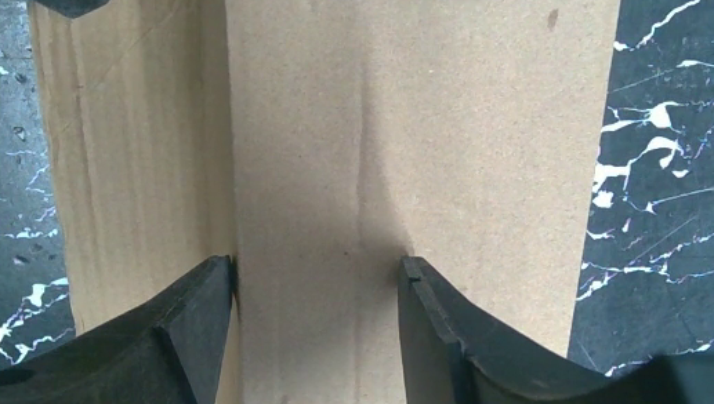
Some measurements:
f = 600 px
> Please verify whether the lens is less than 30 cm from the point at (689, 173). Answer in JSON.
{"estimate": true}
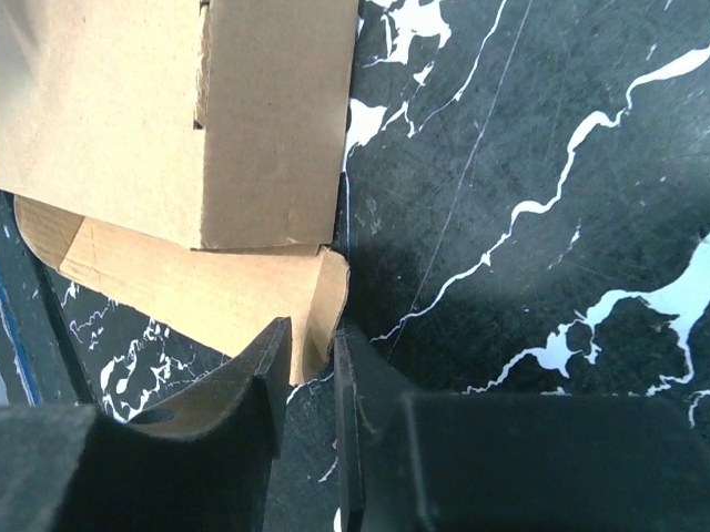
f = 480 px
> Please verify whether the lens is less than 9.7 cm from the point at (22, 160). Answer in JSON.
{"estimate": false}
